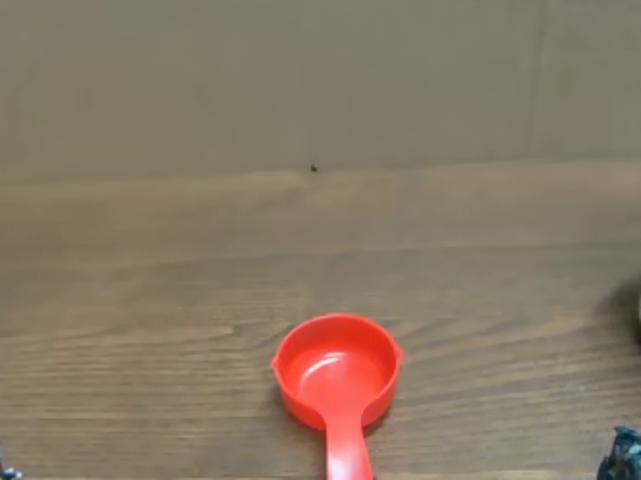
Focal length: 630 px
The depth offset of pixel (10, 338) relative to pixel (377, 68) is -16.9 centimetres.
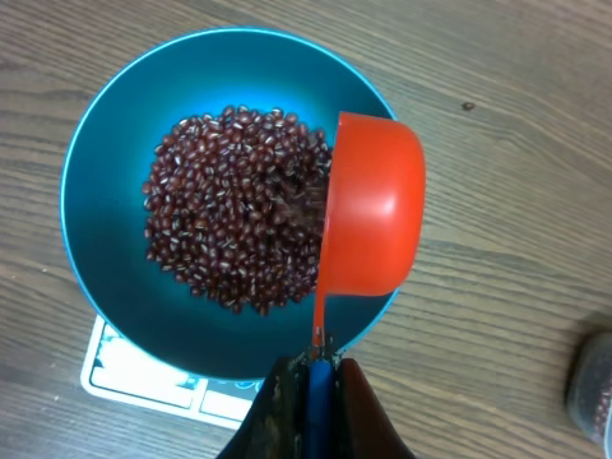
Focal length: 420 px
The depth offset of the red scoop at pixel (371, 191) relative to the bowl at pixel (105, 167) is -9.6 centimetres.
